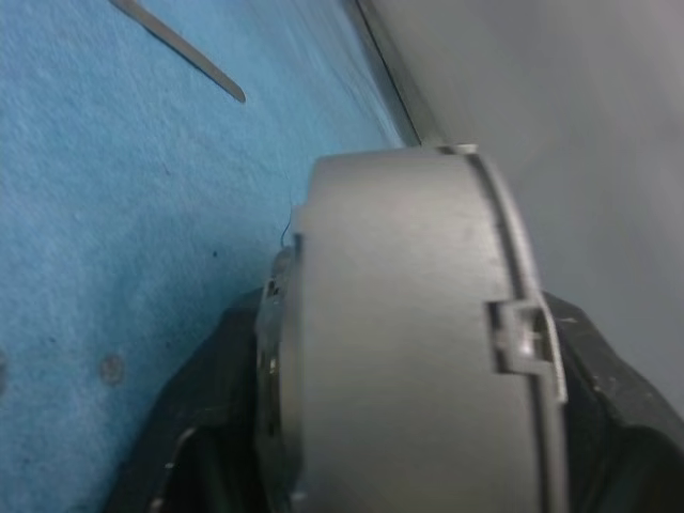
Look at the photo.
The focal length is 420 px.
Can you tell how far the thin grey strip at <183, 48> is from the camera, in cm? 17.2cm, roughly.
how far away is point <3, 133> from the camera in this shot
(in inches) Point <3, 133> sits about 3.4in away.
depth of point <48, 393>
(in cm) Roughly 7.1cm.
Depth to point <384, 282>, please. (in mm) It's roughly 63mm from the lens.
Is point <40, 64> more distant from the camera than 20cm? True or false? false
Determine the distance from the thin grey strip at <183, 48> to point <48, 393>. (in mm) Somewhere around 150mm.
